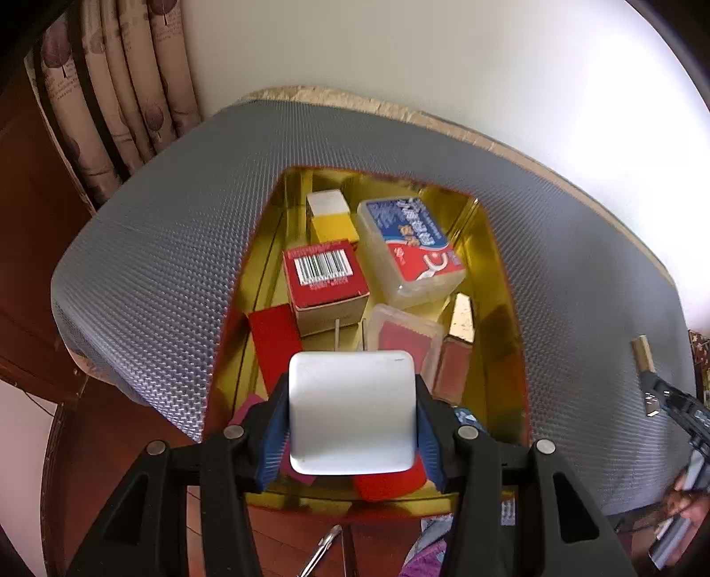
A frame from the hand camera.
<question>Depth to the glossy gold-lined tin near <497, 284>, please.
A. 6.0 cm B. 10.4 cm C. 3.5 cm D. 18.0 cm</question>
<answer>D</answer>
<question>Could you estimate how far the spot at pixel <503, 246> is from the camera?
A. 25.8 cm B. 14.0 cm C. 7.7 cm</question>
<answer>A</answer>
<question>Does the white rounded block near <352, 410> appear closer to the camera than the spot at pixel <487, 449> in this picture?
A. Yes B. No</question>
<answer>B</answer>
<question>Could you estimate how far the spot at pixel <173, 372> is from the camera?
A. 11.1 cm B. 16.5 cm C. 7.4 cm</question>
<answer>B</answer>
